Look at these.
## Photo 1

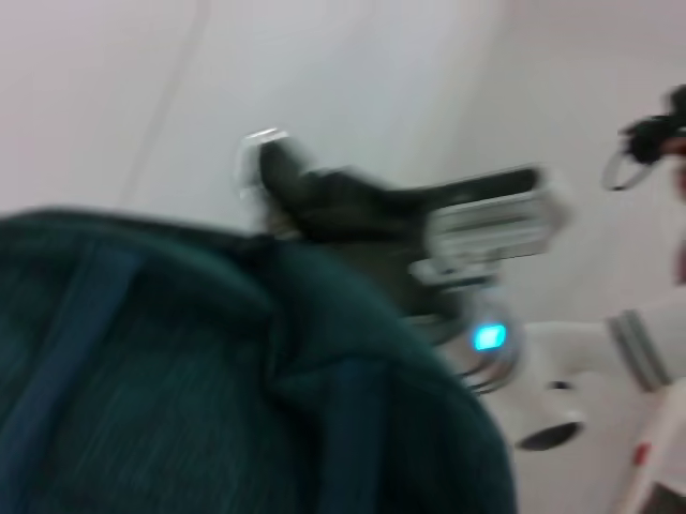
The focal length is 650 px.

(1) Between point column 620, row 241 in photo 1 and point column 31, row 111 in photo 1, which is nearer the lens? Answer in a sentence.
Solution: For point column 31, row 111 in photo 1 versus point column 620, row 241 in photo 1, closer to the camera is point column 31, row 111 in photo 1.
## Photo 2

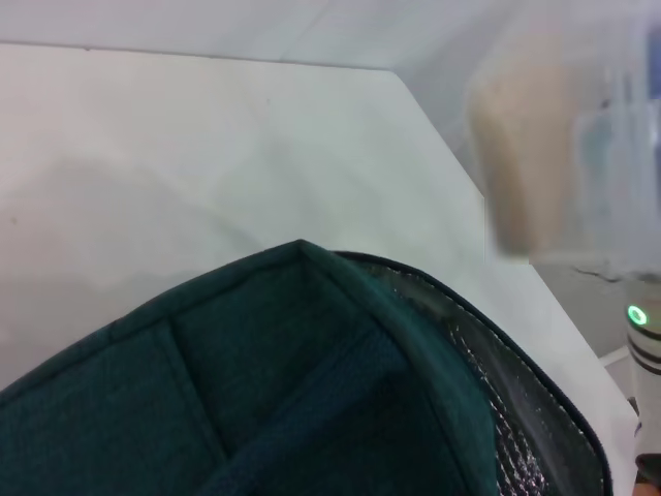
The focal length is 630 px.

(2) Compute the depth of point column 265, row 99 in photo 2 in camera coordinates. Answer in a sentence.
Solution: The depth of point column 265, row 99 in photo 2 is 59.5 cm.
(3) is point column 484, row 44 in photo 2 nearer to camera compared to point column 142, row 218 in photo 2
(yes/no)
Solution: no
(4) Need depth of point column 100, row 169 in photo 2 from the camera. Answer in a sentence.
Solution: The estimated depth of point column 100, row 169 in photo 2 from the camera is 40.9 cm.
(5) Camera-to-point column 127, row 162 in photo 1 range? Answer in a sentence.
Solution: The depth of point column 127, row 162 in photo 1 is 63.2 cm.
